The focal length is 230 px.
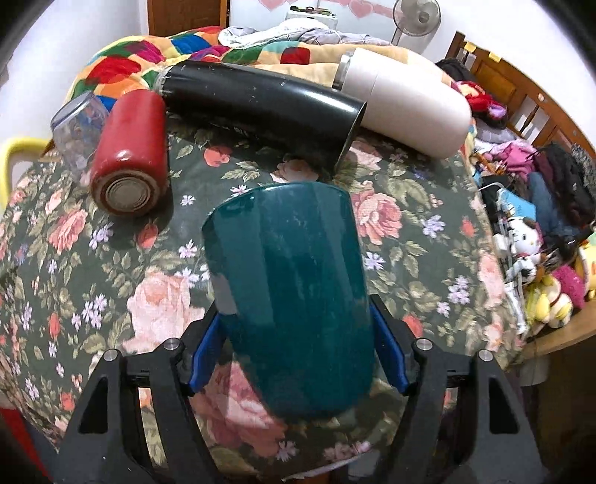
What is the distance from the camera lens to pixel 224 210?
0.077m

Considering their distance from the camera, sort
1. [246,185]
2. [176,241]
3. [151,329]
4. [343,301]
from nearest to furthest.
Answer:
[343,301]
[151,329]
[176,241]
[246,185]

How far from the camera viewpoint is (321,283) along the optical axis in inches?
2.86

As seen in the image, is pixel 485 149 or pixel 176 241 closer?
pixel 176 241

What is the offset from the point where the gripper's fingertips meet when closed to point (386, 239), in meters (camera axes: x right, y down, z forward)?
(0.065, -0.035, 0.030)

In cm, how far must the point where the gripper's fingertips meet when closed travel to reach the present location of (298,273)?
6.4

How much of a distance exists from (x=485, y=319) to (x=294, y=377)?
0.579 ft

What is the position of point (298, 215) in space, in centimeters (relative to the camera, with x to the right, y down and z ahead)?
(0.0, -0.8, 7.3)

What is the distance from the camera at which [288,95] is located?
0.137 m

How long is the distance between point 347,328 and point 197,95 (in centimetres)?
20.1

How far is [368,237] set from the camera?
0.159m

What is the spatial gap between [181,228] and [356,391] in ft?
0.467

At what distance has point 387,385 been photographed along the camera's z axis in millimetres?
113

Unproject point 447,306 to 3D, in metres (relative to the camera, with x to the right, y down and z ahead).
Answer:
(0.112, 0.050, 0.141)

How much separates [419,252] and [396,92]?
0.139 metres

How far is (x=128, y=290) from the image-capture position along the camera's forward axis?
0.118m

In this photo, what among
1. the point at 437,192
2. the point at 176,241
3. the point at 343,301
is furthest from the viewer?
the point at 437,192

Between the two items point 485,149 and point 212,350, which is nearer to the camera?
point 212,350

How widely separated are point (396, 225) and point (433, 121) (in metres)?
0.108

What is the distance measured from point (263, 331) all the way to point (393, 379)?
0.051m

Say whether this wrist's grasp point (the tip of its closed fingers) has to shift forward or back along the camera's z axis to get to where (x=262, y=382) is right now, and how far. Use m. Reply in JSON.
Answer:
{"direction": "back", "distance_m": 0.055}

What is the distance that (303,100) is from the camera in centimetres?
13.6

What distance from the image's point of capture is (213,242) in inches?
3.16

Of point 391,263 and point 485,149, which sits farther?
point 485,149

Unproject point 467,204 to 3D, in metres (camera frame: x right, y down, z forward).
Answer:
(0.181, -0.039, 0.196)

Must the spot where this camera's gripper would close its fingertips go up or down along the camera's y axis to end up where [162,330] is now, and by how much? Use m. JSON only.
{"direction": "down", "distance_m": 0.019}

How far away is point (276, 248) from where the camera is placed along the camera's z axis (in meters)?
0.071
